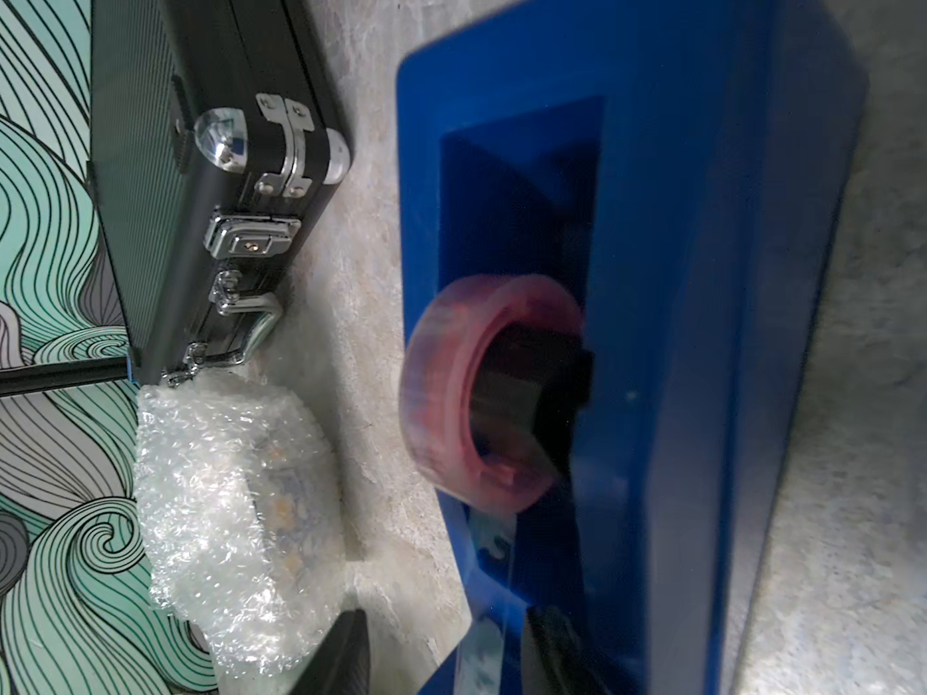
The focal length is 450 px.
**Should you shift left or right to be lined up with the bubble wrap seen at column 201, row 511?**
Left.

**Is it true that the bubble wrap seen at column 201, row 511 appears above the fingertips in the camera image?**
Yep.

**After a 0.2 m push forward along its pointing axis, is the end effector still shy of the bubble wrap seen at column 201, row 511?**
Nope.

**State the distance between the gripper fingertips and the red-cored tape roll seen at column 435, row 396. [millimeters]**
Approx. 54 mm.

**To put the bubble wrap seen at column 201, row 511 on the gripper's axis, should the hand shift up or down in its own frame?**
Down.

